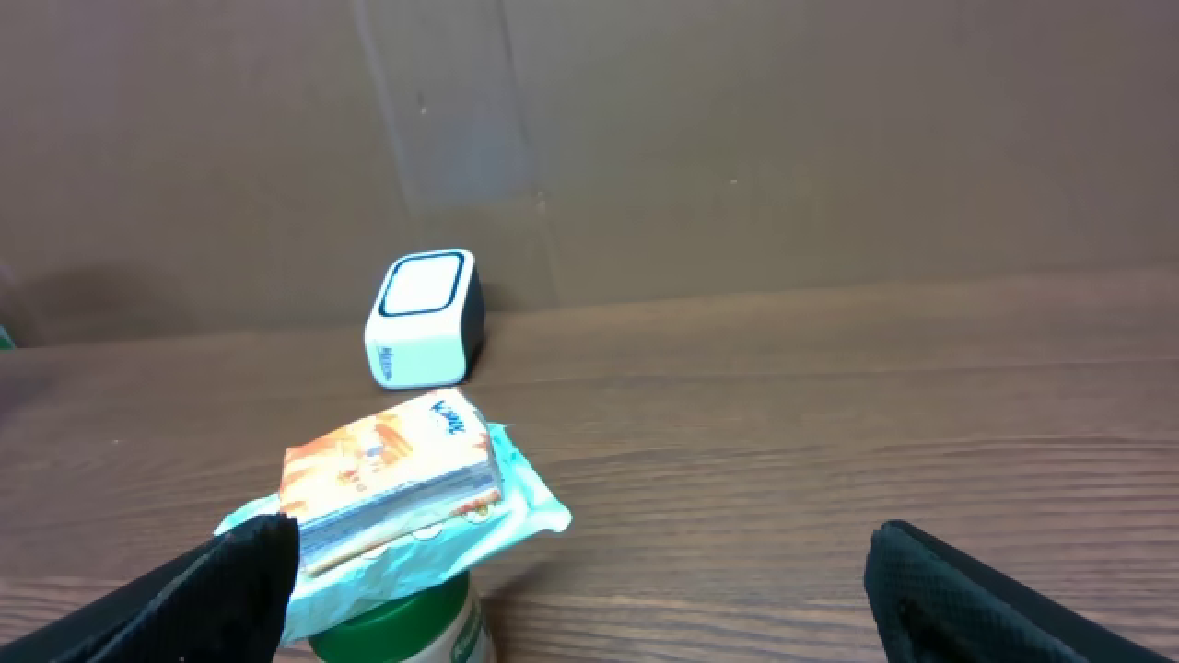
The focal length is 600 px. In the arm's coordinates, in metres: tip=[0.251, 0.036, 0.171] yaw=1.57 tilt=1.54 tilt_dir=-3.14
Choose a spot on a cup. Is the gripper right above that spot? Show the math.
Cup: at (398, 632)
Where the gripper would land: below the picture
Gap right in the picture ≈ -0.085 m
Gap up in the picture ≈ 0.074 m
Picture right, in the arm's axes = (cos(yaw), sin(yaw)) = (cos(1.57), sin(1.57)) = (0.001, 1.000)
Picture up, in the arm's axes = (-sin(yaw), cos(yaw)) = (-1.000, 0.001)
Move = gap right × picture right + gap up × picture up = -0.085 × (0.001, 1.000) + 0.074 × (-1.000, 0.001) = (-0.074, -0.085) m
Goal = tip + move = (0.251, 0.036) + (-0.074, -0.085) = (0.177, -0.049) m
Length of the move = √((-0.074)² + (-0.085)²) = 0.113 m
Lined up (within 0.02 m)? 0.113 ≥ 0.02, so no
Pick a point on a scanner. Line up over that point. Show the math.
Scanner: at (424, 315)
Where the gripper would land: below the picture
Gap right in the picture ≈ -0.163 m
Gap up in the picture ≈ 0.398 m
Picture right, in the arm's axes = (cos(yaw), sin(yaw)) = (cos(1.57), sin(1.57)) = (0.001, 1.000)
Picture up, in the arm's axes = (-sin(yaw), cos(yaw)) = (-1.000, 0.001)
Move = gap right × picture right + gap up × picture up = -0.163 × (0.001, 1.000) + 0.398 × (-1.000, 0.001) = (-0.398, -0.163) m
Goal = tip + move = (0.251, 0.036) + (-0.398, -0.163) = (-0.147, -0.127) m
Length of the move = √((-0.398)² + (-0.163)²) = 0.430 m
Lined up already (within 0.02 m)? 0.430 ≥ 0.02, so no
